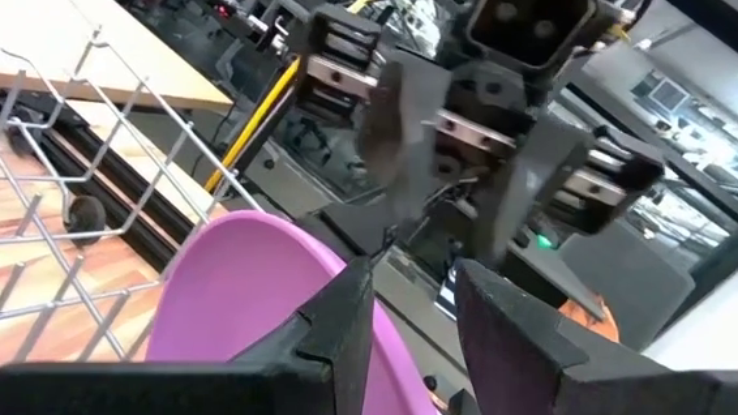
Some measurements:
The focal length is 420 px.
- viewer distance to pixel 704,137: 2.609 m
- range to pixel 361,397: 0.085 m
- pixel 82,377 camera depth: 0.035 m
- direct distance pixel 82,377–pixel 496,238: 0.155 m
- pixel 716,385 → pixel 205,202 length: 0.573 m
